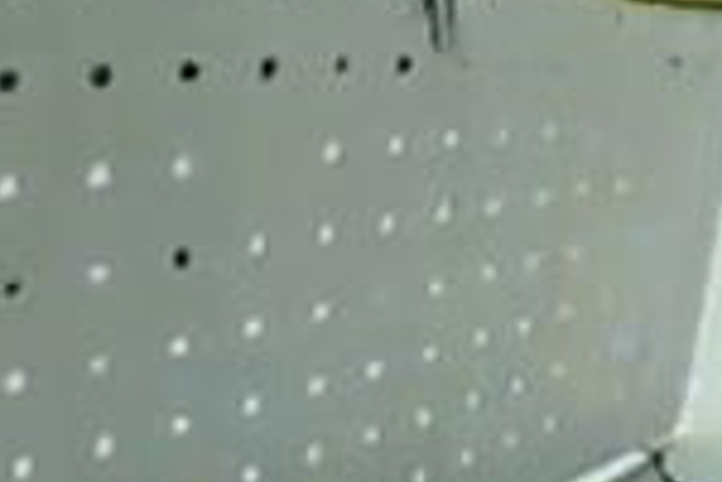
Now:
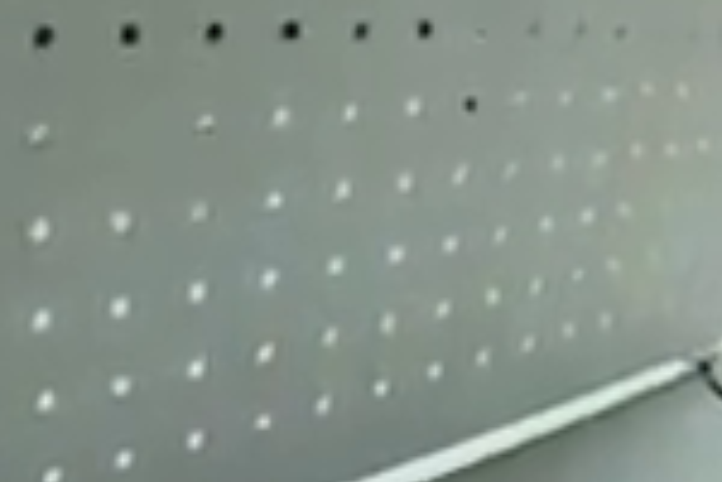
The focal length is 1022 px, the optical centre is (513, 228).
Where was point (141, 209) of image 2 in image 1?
[40, 367]
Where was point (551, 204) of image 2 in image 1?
[483, 316]
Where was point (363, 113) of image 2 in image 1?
[272, 244]
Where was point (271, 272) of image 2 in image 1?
[183, 418]
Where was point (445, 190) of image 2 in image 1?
[366, 314]
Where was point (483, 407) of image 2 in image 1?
out of view
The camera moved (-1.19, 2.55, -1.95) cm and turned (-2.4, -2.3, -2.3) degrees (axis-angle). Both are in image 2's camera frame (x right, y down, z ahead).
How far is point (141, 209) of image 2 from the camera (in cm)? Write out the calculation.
Same point in image 1: (40, 367)
Lens distortion: too large to triangulate
Estimated depth ~ 27.1 cm
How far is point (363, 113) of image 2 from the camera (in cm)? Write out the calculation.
Same point in image 1: (272, 244)
Lens distortion: small
Corrected for the turn = (272, 244) rotated by (2.4, 2.3, 2.3) degrees = (315, 192)
Shift in y = 192 - 113 = 79 px
Pixels from centre = 192 - 228 = -36 px
Depth = (focal length * move down - pixels from centre * move ahead) / shift = (1022 * 2.55 - (-36) * (-1.95)) / 79 = (2606.1 - 70.2) / 79 = 2535.9 / 79 = 32.1 cm
